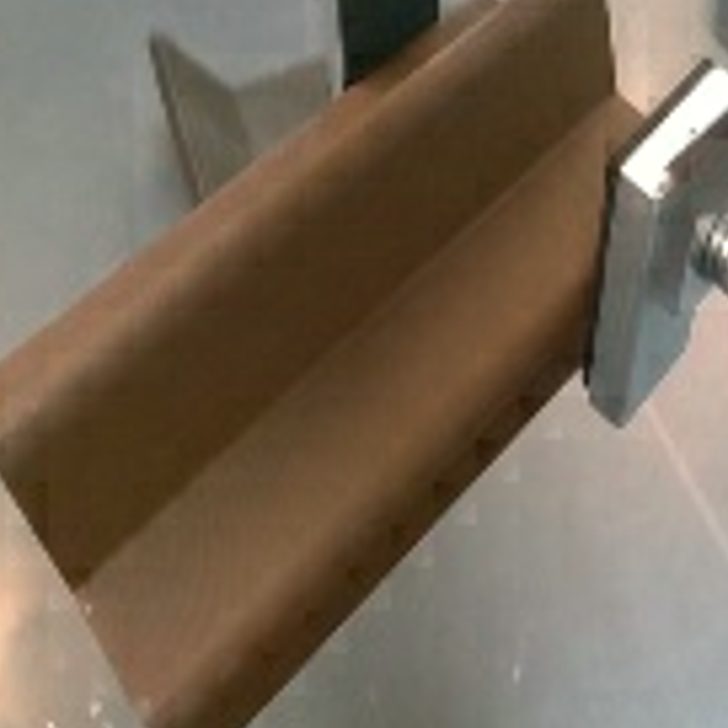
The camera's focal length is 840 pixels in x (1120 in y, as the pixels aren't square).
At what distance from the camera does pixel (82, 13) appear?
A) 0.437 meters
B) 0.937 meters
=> A
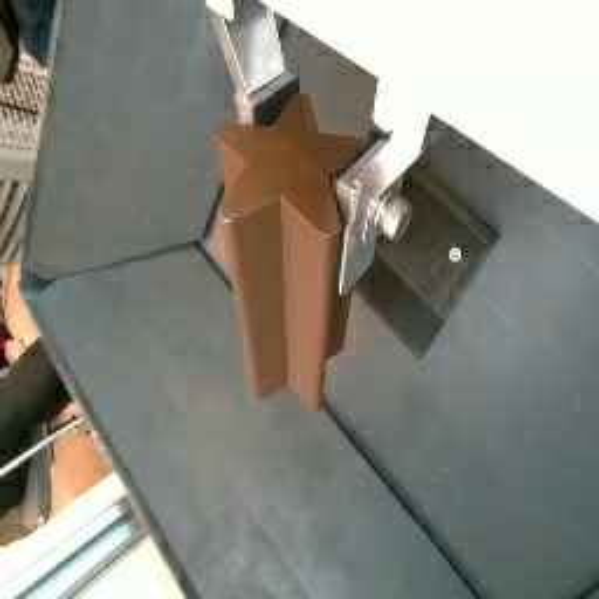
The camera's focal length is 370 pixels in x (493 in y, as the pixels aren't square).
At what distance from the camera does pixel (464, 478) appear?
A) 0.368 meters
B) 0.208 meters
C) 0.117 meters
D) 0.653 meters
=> A
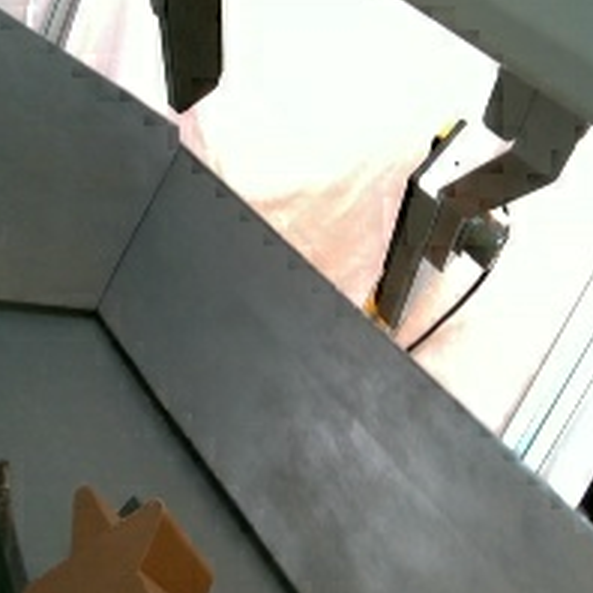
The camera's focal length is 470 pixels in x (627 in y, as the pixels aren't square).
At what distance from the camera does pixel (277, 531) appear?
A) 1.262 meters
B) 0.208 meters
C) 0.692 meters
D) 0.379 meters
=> D
